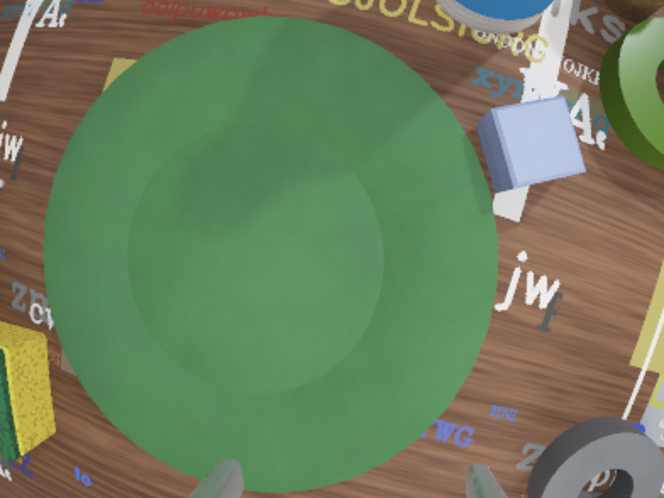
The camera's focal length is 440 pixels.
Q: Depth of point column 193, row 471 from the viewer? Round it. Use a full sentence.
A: The picture puts point column 193, row 471 at a depth of 18 cm.
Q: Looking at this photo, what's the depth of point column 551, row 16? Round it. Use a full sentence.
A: In this image, the depth of point column 551, row 16 is roughly 16 cm.
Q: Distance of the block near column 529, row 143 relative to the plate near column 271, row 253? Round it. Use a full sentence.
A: The real-world distance between the plate near column 271, row 253 and the block near column 529, row 143 is approximately 11 cm.
